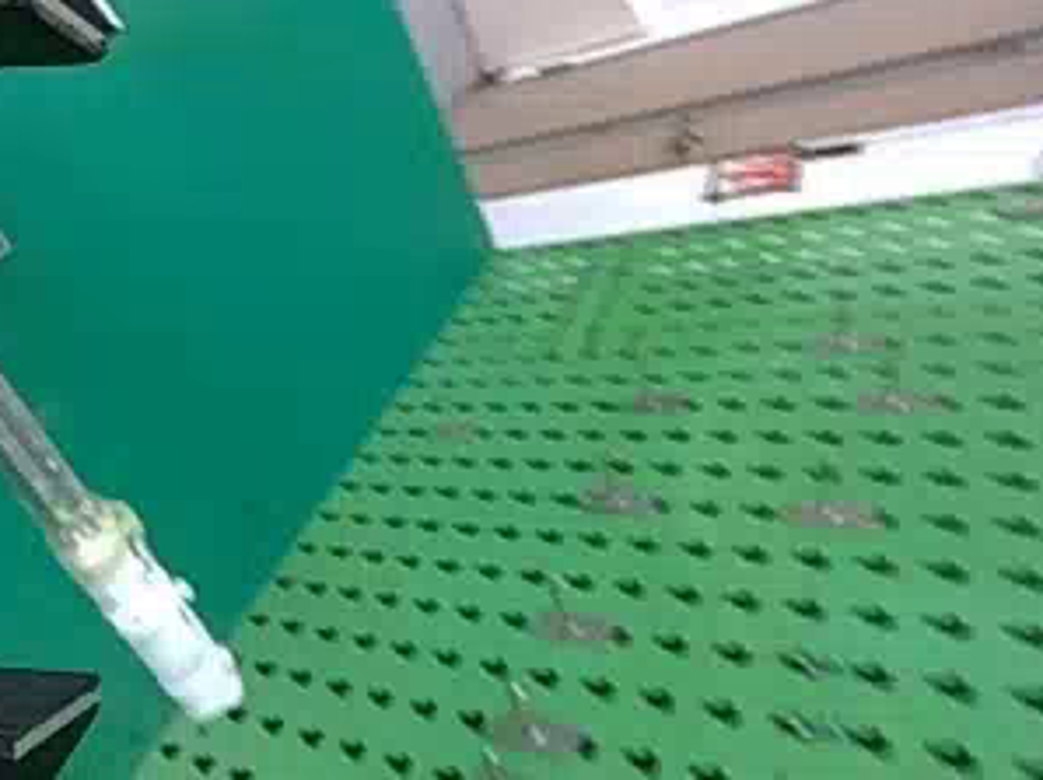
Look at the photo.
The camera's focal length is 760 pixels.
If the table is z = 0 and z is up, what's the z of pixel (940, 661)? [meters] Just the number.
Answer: 0.000
